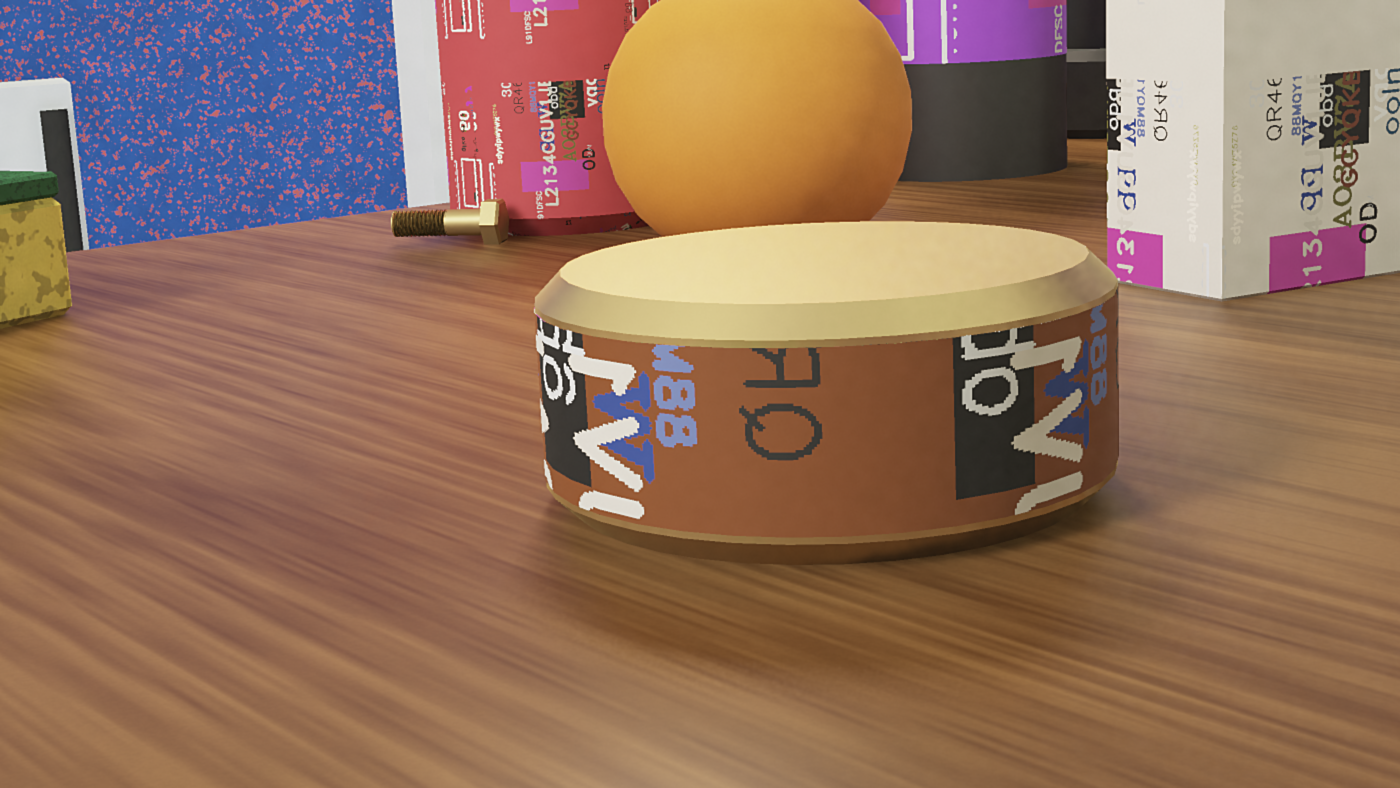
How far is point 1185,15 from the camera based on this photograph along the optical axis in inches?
16.96

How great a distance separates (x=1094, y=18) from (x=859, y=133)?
34.9 cm

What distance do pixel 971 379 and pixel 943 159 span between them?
432mm

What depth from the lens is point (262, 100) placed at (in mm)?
3115

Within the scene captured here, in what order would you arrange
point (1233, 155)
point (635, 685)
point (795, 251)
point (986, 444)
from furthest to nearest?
point (1233, 155) > point (795, 251) > point (986, 444) > point (635, 685)

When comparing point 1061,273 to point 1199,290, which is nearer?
point 1061,273

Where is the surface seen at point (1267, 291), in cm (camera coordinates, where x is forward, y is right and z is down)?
(44.0, 12.5, -2.3)

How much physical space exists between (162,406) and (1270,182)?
23.9 centimetres

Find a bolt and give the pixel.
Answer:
(456, 222)

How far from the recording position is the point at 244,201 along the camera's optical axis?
124.27 inches

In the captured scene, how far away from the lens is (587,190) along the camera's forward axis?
58.4 cm

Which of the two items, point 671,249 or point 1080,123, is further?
point 1080,123

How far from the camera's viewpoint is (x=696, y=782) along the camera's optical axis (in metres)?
0.195

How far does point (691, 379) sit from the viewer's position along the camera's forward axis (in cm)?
25.7

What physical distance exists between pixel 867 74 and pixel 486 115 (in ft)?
0.464

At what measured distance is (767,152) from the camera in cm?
48.1

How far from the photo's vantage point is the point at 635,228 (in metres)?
0.600

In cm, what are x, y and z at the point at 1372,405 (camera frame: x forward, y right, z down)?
(33.4, 11.3, 0.2)
